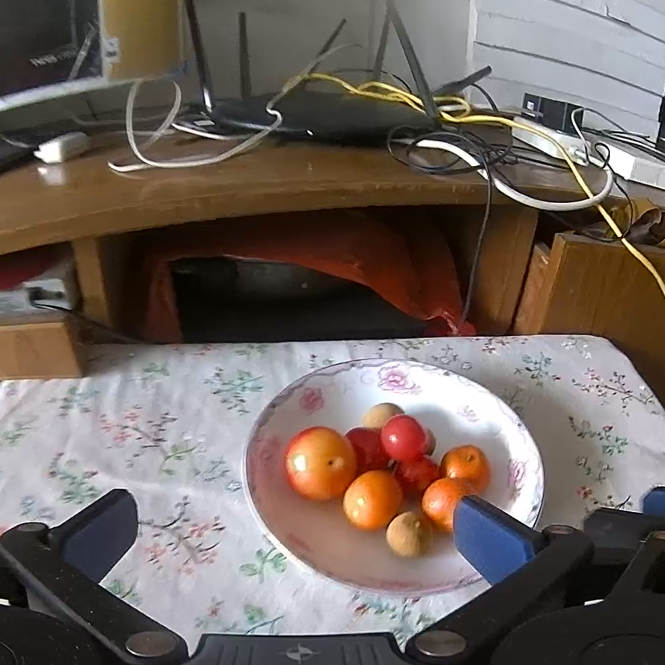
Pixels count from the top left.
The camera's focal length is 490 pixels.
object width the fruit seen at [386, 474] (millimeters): 35
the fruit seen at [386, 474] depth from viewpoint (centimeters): 27.2
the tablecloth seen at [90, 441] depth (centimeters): 33.2
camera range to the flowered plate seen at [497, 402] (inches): 12.4
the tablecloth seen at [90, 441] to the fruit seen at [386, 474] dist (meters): 0.209
